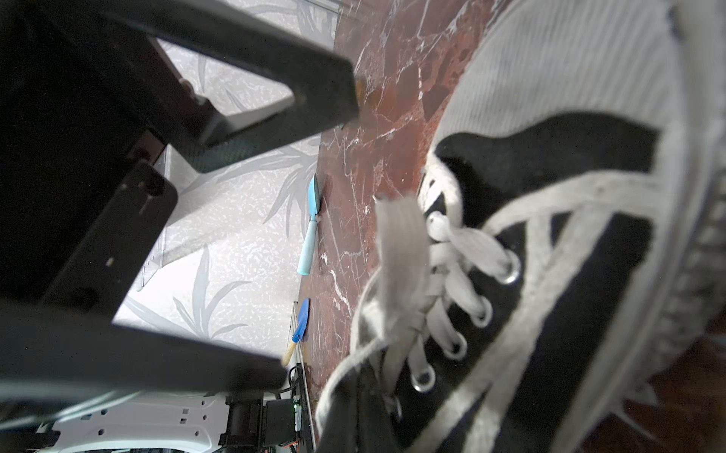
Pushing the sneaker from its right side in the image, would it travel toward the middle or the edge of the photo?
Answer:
the middle
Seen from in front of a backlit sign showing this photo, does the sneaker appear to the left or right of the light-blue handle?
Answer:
right
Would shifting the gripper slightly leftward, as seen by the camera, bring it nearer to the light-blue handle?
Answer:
yes
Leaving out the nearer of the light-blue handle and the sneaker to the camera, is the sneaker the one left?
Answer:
no
